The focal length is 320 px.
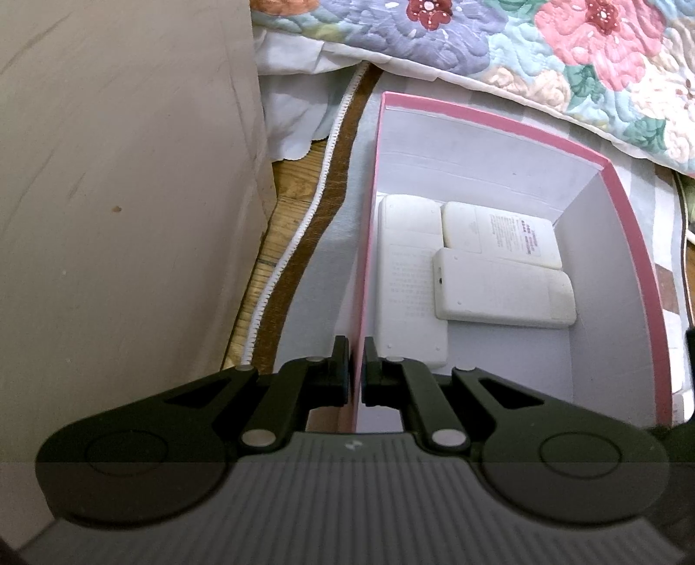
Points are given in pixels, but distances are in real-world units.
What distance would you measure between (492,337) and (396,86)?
235 mm

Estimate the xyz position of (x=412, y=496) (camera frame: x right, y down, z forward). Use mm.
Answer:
(10, 36, 43)

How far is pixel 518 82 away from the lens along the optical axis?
0.230 metres

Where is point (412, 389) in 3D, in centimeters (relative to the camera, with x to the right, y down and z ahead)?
(1.7, 3.1, 8.0)

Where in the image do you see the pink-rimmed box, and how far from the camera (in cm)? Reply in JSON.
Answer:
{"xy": [500, 124], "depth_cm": 20.0}

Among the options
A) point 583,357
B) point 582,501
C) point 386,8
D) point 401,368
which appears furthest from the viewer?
point 583,357

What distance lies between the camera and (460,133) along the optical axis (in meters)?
0.216

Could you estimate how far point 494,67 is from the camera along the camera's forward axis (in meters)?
0.219

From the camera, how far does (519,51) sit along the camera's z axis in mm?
209

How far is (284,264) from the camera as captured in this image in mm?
262

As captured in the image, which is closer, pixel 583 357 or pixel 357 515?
pixel 357 515

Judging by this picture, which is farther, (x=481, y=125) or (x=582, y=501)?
(x=481, y=125)

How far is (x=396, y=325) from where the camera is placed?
22.5 cm

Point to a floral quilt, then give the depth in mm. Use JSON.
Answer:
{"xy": [543, 48], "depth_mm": 204}

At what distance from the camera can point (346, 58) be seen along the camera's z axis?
207mm

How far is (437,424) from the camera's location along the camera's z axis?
0.204 feet

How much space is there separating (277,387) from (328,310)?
15.2cm

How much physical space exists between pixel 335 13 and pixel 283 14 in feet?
0.112

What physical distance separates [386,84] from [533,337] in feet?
0.851
